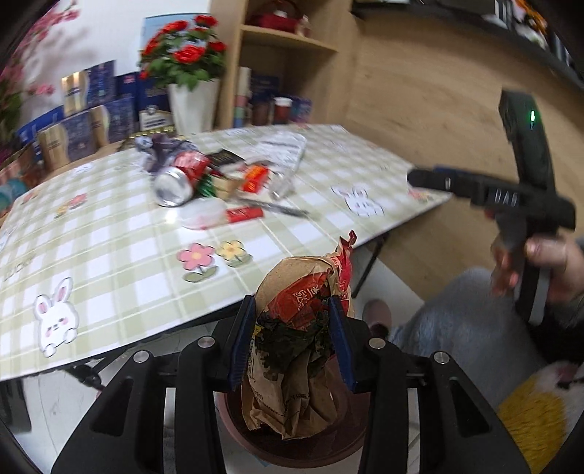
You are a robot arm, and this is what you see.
How far is the surface at (166, 253) from where the picture was taken?
=> From the look of it, the surface at (166, 253) is 0.229 m from the camera.
Distance to the surface at (449, 268) exceeds distance to the surface at (232, 227) by how much?
=> Subtracting the depth of the surface at (232, 227) from that of the surface at (449, 268) gives 0.426 m.
Is the distance from the camera to the surface at (303, 115) greater than the distance to the surface at (280, 396)?
=> yes
Depth check: is the surface at (158, 236) in front of the surface at (212, 291) from the camera's point of view?
=> no
Straight-line distance, the surface at (303, 115) to the surface at (280, 396)?
=> The distance of the surface at (303, 115) from the surface at (280, 396) is about 1.008 m.
